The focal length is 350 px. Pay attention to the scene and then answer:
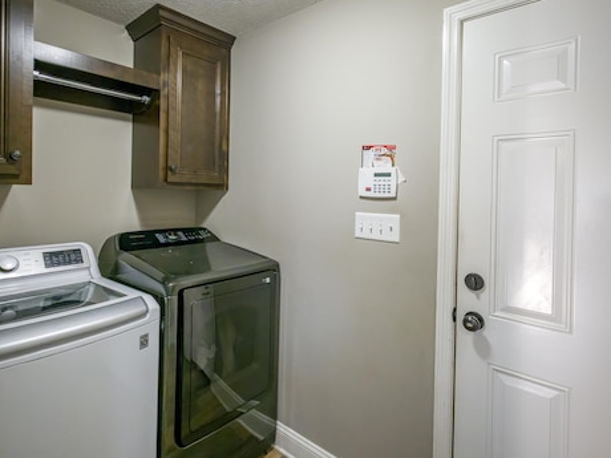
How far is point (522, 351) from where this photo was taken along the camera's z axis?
4.25ft

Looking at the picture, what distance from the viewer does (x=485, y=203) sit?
1.34m

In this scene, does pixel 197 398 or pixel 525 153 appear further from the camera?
pixel 197 398

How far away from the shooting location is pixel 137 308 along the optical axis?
132cm

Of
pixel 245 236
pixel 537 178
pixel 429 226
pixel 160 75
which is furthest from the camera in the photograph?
pixel 245 236

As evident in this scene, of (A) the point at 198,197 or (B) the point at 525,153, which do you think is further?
(A) the point at 198,197

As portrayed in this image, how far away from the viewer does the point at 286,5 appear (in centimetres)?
177

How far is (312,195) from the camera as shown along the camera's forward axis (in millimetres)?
1802

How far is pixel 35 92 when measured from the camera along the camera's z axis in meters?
1.59

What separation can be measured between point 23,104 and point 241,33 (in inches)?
49.9

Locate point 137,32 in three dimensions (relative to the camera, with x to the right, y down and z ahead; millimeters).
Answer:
(-960, -1119, 1876)

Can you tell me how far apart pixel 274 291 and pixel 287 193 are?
0.55 metres

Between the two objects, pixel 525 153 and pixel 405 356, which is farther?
pixel 405 356

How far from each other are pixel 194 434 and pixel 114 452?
14.7 inches

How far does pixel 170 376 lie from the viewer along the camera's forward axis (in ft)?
4.74

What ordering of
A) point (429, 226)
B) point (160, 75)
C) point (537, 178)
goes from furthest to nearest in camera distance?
point (160, 75) → point (429, 226) → point (537, 178)

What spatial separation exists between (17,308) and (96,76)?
1101 millimetres

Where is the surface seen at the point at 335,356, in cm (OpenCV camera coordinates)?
(14, 63, 177)

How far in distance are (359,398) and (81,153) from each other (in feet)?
6.23

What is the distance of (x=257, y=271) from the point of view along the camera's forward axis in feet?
6.01

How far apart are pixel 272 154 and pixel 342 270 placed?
76 cm

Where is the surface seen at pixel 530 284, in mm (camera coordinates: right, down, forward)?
(762, 188, 1272)

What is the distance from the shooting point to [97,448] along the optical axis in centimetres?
120
